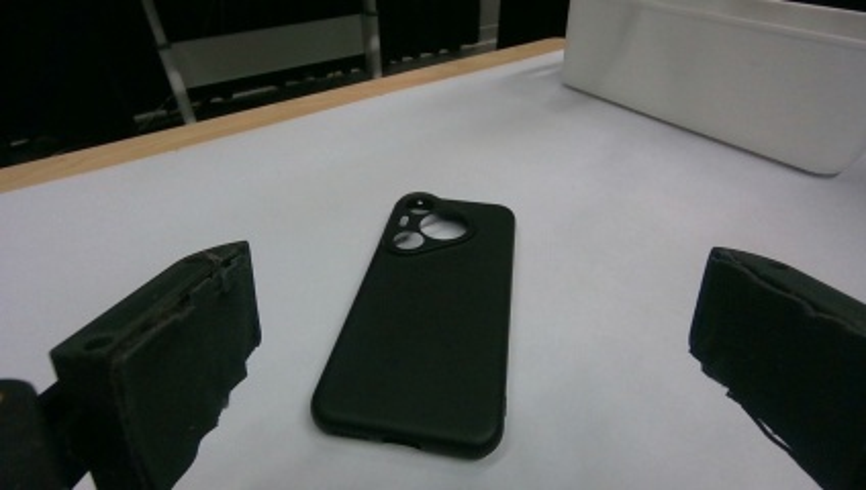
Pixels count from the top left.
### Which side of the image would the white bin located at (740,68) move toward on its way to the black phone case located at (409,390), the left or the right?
Left

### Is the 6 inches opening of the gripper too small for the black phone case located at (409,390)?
No

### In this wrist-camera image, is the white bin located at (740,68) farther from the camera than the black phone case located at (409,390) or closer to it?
Farther

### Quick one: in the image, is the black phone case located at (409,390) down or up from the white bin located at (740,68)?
Down

